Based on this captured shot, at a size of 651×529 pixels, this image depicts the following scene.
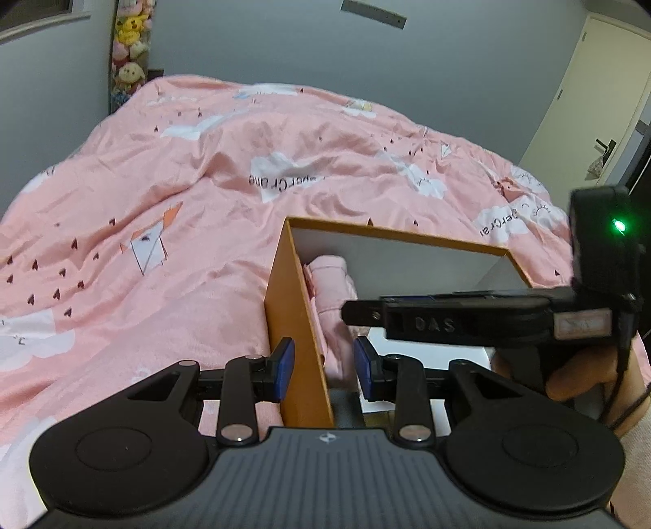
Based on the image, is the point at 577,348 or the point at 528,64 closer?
the point at 577,348

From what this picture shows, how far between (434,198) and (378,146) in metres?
0.184

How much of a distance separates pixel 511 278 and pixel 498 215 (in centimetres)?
33.8

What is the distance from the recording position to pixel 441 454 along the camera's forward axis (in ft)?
0.175

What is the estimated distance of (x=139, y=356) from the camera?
0.173 meters

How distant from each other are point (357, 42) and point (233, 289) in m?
1.939

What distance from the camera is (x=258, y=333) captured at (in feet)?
0.850

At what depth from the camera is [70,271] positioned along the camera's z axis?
0.990 ft

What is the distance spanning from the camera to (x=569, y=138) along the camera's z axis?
1.664m

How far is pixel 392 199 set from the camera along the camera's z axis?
589 millimetres

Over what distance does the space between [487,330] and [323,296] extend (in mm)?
155

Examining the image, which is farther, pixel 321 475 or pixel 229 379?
pixel 229 379

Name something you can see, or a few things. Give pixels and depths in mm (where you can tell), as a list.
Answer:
- soft pink pouch (332, 285): 258 mm
- door (590, 102)

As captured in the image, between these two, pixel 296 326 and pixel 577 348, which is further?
pixel 296 326

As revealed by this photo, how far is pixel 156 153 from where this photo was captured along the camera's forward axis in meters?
0.428

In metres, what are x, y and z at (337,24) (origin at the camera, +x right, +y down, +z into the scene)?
(0.067, -1.520, 1.406)

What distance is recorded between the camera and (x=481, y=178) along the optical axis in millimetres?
744

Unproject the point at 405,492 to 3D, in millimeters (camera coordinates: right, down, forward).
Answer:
(14, 40, 43)
